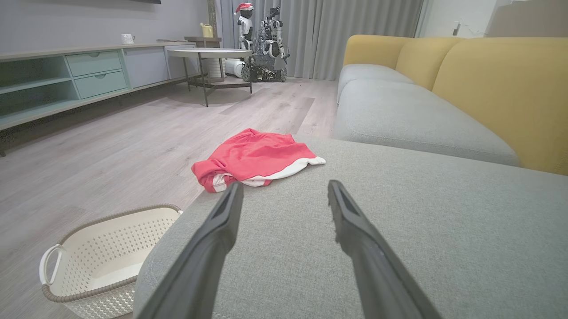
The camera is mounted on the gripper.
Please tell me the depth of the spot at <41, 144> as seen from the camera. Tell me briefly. It's roughly 126.8 centimeters from the lens.
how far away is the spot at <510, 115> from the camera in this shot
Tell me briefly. The depth is 75.0 centimeters.
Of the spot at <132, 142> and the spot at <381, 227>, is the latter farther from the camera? no
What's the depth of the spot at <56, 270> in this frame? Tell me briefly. Around 47.2 centimeters.
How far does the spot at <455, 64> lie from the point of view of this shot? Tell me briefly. The spot at <455, 64> sits about 123.0 centimeters away.
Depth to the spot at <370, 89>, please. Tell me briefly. Maybe 117.1 centimeters.
